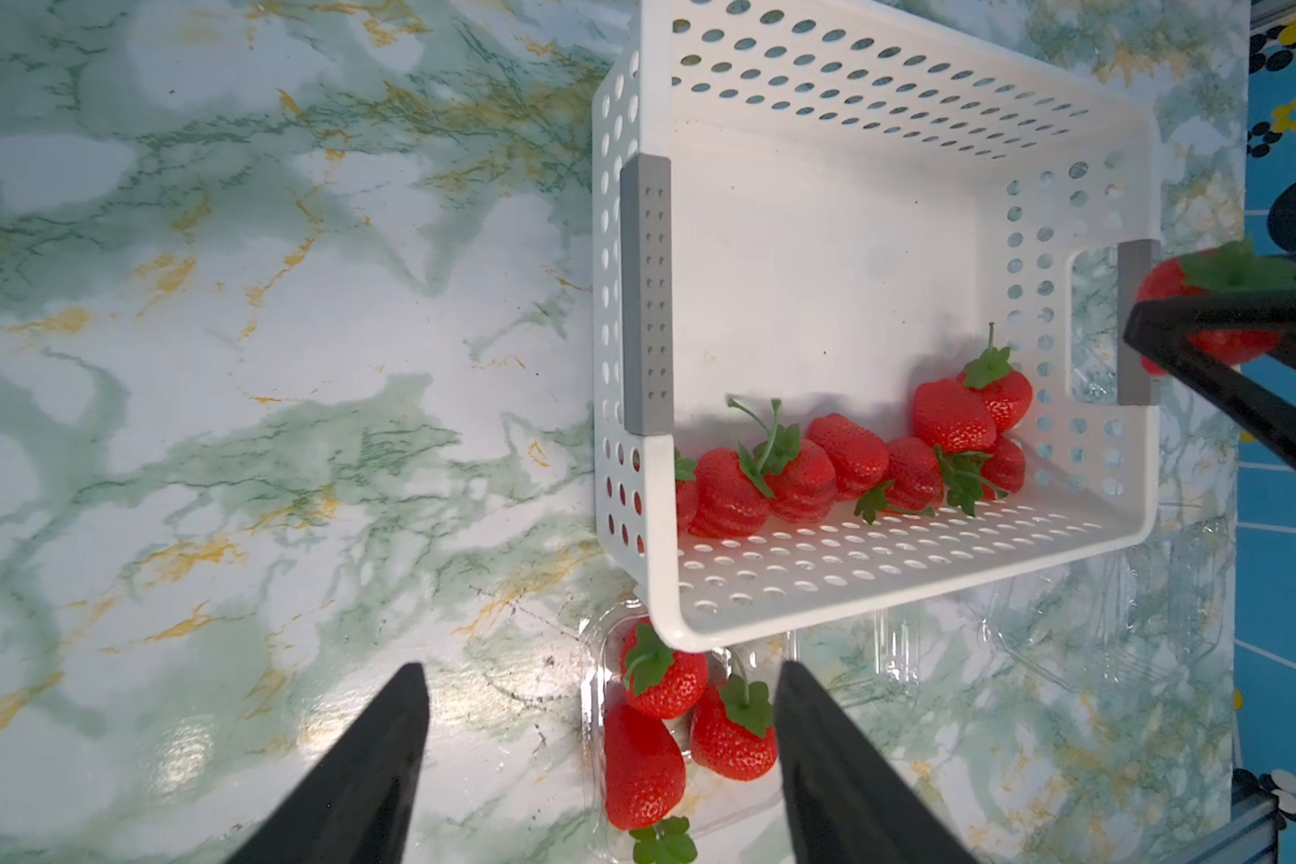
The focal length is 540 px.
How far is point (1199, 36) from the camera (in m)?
0.47
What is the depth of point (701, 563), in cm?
22.7
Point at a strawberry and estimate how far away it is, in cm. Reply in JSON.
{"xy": [664, 673], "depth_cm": 22.7}
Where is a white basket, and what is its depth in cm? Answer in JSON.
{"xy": [850, 195], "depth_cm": 30.2}
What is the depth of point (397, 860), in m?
0.08
